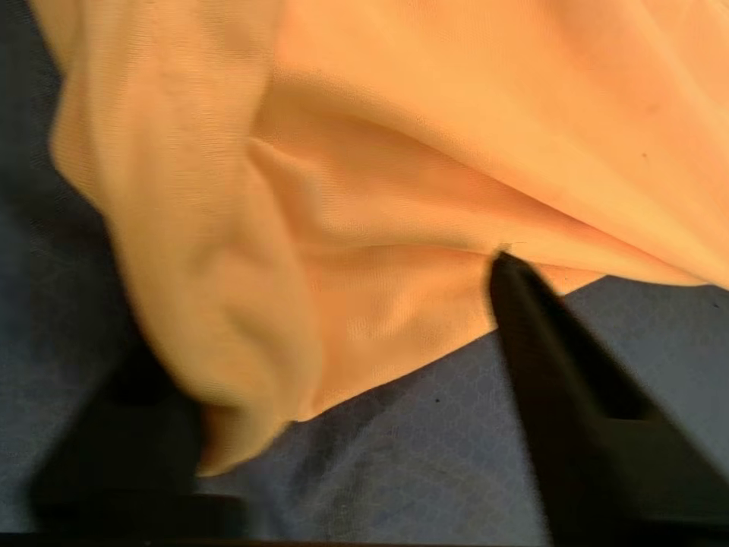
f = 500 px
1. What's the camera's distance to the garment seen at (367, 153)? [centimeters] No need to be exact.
13 cm.
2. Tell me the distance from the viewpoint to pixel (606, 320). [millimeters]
205 mm.
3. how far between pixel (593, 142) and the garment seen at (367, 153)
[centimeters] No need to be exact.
9 cm.
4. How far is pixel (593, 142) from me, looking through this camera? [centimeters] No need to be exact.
17 cm.
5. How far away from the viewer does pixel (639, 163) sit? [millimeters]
181 mm.
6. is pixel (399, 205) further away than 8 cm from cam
Yes.
